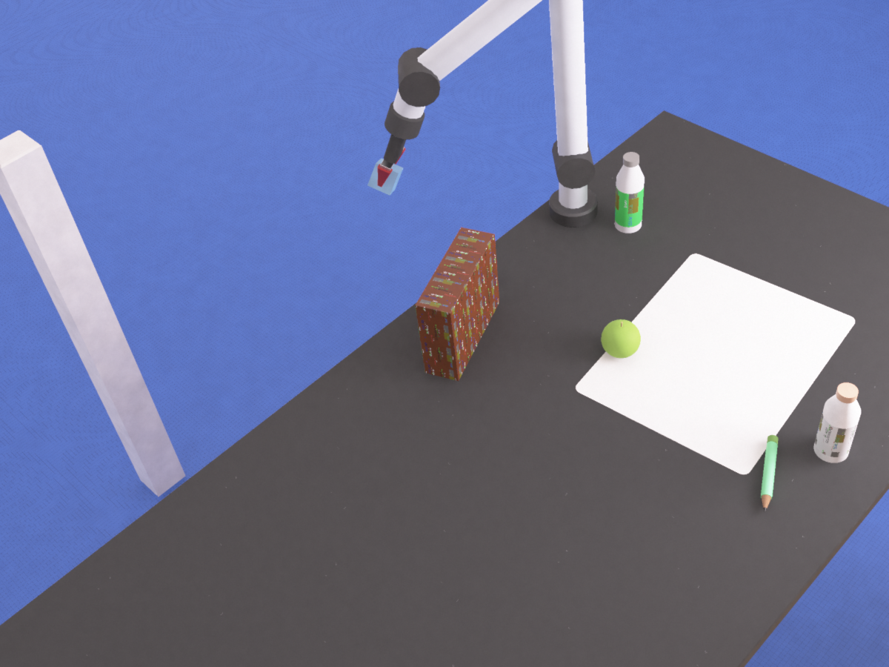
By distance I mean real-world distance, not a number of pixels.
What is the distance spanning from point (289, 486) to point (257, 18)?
10.923 ft

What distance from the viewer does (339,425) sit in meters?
1.841

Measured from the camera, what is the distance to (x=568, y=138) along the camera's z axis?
6.575 feet

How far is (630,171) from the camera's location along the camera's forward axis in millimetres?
2019

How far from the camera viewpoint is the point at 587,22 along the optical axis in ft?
14.359

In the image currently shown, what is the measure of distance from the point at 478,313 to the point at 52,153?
2.730 meters

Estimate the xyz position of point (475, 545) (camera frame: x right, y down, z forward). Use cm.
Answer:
(4.7, 32.5, 165.4)

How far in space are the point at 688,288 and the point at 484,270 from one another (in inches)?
15.61

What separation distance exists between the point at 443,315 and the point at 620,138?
2244mm

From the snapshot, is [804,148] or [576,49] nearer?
[576,49]

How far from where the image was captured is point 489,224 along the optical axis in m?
3.571

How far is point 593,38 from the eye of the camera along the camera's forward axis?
14.071ft

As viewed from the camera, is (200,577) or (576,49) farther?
(576,49)

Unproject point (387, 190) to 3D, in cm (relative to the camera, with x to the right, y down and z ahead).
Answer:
(-11.0, -27.4, 206.4)

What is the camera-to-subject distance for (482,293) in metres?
1.902

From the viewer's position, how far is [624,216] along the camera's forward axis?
6.841ft

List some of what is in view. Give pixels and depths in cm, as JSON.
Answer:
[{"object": "box", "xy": [458, 303], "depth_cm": 178.9}]
